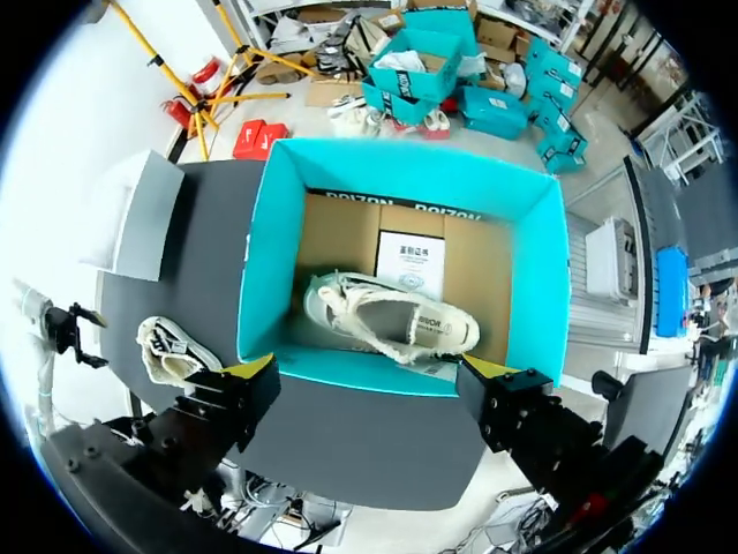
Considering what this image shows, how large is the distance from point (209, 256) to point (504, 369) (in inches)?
20.57

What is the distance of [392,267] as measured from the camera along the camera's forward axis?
400 millimetres

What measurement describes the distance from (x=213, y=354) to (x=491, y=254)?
0.56 metres

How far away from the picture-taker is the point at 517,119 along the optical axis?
102.8 centimetres

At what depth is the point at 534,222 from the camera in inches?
12.56

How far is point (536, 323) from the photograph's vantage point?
0.30 metres

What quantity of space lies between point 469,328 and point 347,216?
0.895ft

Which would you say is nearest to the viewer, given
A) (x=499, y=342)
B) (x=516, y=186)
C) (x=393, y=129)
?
(x=516, y=186)

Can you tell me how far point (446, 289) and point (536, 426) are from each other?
13.75 inches

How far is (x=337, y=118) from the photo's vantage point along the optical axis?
50.28 inches

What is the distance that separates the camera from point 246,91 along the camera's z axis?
1.44 meters

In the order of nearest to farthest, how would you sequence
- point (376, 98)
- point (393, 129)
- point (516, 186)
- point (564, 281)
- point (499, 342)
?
point (564, 281)
point (516, 186)
point (499, 342)
point (376, 98)
point (393, 129)

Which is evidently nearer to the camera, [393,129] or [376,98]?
[376,98]

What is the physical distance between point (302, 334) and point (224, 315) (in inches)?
6.77

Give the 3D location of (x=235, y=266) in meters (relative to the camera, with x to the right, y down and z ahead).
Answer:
(-0.258, -0.017, 0.417)

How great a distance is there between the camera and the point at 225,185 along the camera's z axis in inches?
17.50

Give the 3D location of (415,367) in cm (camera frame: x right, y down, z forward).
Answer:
(6.0, 12.2, 30.0)

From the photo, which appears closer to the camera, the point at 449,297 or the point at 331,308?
the point at 331,308

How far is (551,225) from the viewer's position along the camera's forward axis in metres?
0.27

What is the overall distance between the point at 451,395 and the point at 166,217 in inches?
26.74

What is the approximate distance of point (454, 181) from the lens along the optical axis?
316 millimetres

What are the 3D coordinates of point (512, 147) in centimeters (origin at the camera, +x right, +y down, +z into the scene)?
(94.2, -84.5, 123.9)
